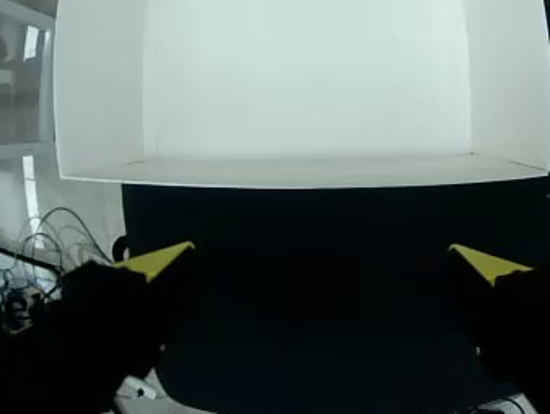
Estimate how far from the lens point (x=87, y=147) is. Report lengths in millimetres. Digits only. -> 269
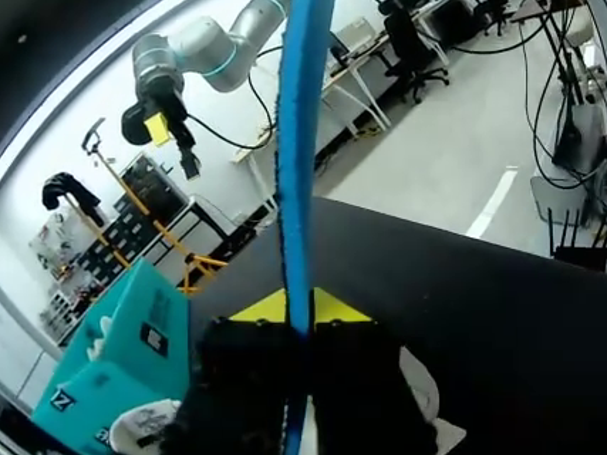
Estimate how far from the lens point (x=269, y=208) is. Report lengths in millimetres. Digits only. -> 3255
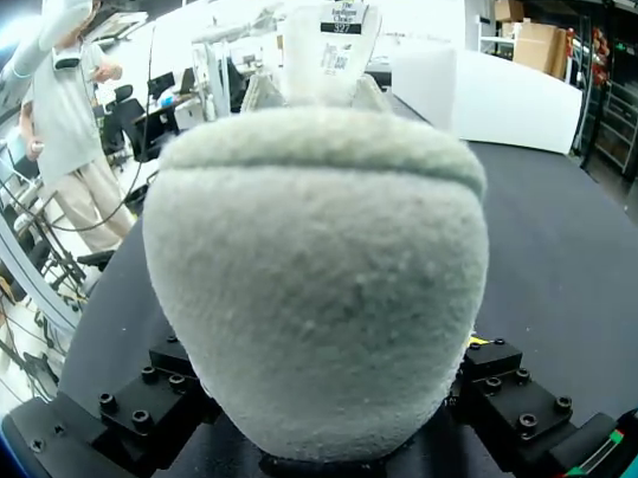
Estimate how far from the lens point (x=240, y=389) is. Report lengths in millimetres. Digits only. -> 50
